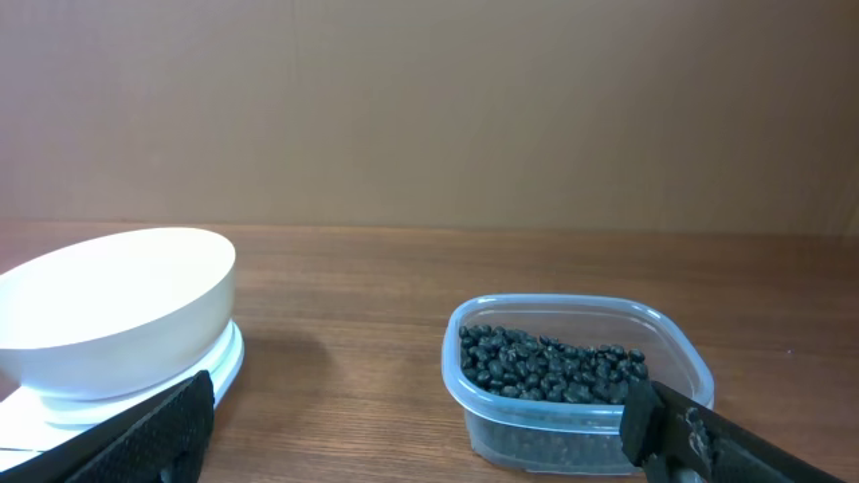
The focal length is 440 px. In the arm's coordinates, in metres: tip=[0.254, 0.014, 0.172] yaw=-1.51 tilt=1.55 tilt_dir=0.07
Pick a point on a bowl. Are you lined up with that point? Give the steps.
Bowl: pixel (117, 303)
Where the gripper would land if it went straight down: below the image
Offset right in the image ≈ -0.274 m
Offset up in the image ≈ 0.242 m
Image right, in the arm's axes = (cos(yaw), sin(yaw)) = (cos(-1.51), sin(-1.51)) = (0.061, -0.998)
Image up, in the arm's axes = (-sin(yaw), cos(yaw)) = (0.998, 0.061)
Move = offset right × image right + offset up × image up = -0.274 × (0.061, -0.998) + 0.242 × (0.998, 0.061) = (0.225, 0.288) m
New position = tip + move = (0.254, 0.014) + (0.225, 0.288) = (0.479, 0.302) m
Length of the move = √(0.225² + 0.288²) = 0.365 m
Lined up (within 0.02 m)? 0.365 ≥ 0.02, so no
